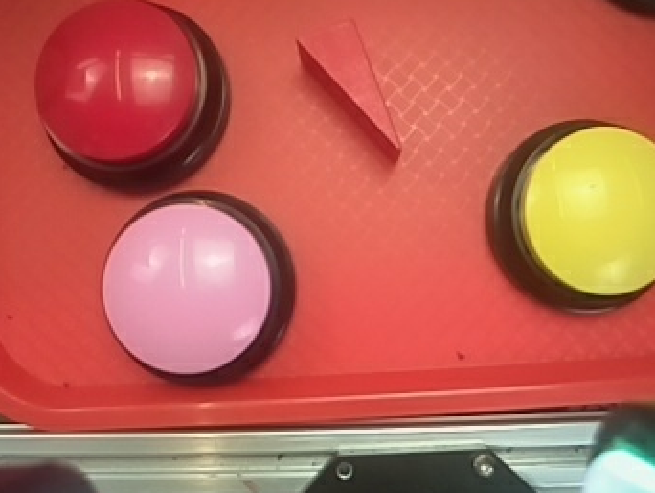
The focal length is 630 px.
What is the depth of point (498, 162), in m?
0.295
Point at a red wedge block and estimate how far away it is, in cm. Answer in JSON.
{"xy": [334, 50], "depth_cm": 26.5}
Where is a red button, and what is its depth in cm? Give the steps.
Location: (121, 79)
Opposite edges: (37, 83), (202, 83)
Size in the image = 202 − 37 = 165 px
Physical size ≈ 7.1 cm
Distance from the camera = focal length × physical size / size in the image = 630 × 7.1 / 165 = 27.1 cm
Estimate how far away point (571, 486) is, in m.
0.286
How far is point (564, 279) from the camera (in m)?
0.267
